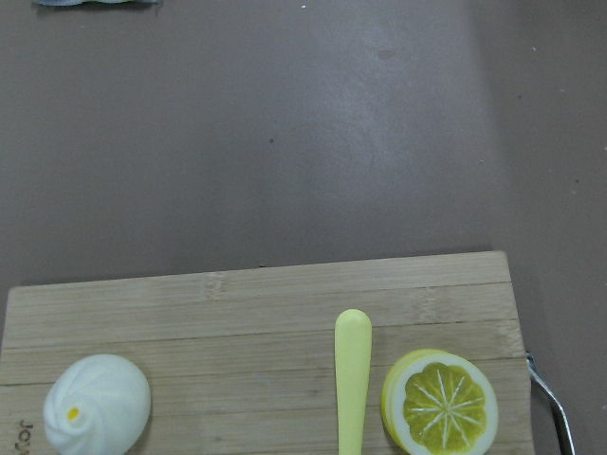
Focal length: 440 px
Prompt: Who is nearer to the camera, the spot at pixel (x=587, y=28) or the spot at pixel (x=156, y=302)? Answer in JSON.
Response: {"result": "spot at pixel (x=156, y=302)"}

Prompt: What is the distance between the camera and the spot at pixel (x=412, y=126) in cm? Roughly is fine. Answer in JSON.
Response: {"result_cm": 32}

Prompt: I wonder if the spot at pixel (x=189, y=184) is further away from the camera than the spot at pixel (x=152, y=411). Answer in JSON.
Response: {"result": true}

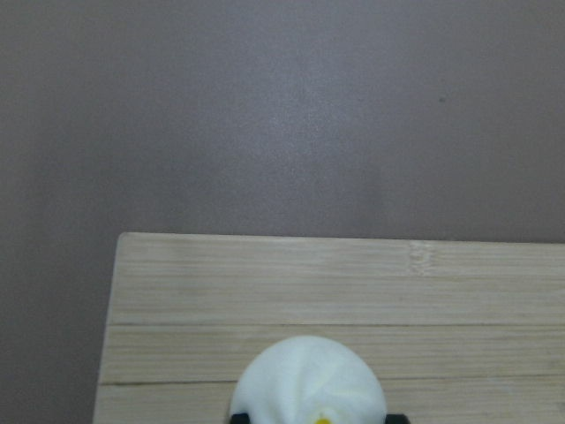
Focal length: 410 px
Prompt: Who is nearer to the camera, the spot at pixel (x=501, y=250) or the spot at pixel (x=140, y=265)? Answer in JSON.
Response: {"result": "spot at pixel (x=140, y=265)"}

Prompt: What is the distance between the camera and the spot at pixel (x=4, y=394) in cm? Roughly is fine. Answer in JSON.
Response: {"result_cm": 17}

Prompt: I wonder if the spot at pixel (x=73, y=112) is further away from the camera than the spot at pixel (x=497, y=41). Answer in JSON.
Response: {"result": false}

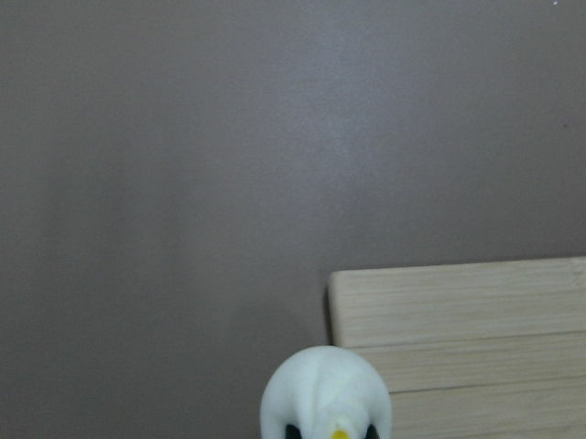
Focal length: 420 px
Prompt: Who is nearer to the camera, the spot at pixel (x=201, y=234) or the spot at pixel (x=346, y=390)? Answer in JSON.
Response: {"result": "spot at pixel (x=346, y=390)"}

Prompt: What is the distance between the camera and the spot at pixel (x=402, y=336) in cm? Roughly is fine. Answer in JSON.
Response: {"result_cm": 22}

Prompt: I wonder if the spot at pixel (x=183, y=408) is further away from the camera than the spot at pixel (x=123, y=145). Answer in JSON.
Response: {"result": false}

